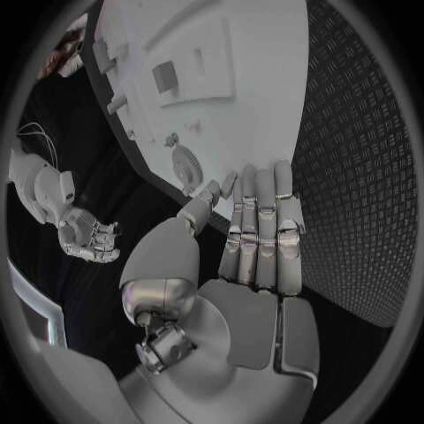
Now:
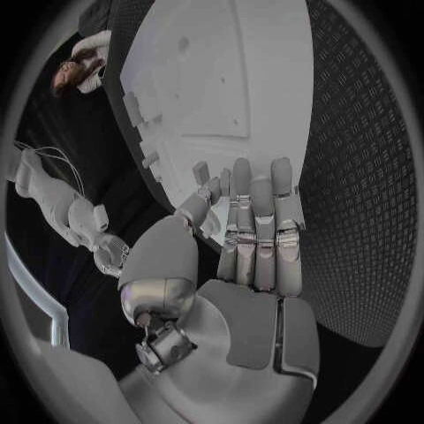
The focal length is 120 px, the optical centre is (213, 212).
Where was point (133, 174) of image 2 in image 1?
[119, 153]
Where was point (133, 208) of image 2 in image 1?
[121, 190]
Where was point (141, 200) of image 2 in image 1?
[129, 180]
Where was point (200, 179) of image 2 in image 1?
[161, 80]
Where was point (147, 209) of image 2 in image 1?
[135, 190]
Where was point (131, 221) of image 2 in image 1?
[119, 204]
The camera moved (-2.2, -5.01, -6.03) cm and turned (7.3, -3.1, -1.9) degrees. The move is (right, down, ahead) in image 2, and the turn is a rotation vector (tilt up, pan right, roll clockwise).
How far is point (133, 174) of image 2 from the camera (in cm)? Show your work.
Match in image 1: (119, 153)
Lens distortion: too large to triangulate
Depth by eye ≈ 111.6 cm
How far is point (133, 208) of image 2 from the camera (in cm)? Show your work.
Match in image 1: (121, 190)
Lens distortion: too large to triangulate
Depth by eye ≈ 126.5 cm
